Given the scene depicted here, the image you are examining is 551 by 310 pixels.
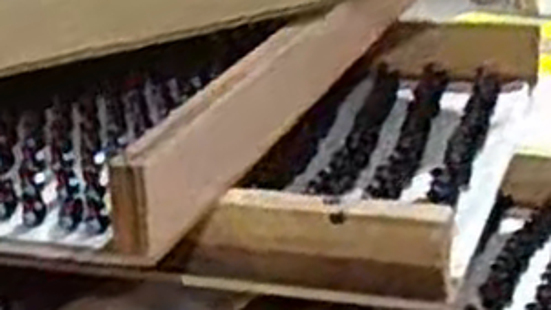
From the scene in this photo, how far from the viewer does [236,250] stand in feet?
2.133

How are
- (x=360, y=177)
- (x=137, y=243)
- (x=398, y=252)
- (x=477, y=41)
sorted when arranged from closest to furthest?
(x=137, y=243), (x=398, y=252), (x=360, y=177), (x=477, y=41)

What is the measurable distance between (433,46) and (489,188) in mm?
213

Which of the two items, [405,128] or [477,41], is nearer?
[405,128]

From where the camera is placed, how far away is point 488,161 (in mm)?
810

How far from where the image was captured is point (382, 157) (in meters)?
0.795

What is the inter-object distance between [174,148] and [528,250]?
1.163ft

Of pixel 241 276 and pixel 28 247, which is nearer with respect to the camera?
pixel 28 247

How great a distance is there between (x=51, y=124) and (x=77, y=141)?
4.2cm

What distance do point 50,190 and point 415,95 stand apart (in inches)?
13.56

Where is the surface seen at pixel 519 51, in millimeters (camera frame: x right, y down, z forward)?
(169, -72, 960)

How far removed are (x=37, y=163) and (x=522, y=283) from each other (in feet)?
1.058

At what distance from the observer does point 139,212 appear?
0.562 m

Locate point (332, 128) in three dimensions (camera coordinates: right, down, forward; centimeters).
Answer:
(3.6, -1.7, 85.3)

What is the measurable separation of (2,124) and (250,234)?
0.544ft

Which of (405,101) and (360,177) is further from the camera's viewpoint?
(405,101)

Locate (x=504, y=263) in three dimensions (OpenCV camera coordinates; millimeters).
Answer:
(141, 67, 859)

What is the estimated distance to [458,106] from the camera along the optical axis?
89.0 centimetres

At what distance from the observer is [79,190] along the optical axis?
2.056 feet

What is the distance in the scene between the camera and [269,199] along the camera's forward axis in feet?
2.107

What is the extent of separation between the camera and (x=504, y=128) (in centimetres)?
85.4

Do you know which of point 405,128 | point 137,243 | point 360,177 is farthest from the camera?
point 405,128

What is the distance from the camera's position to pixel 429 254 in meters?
0.624
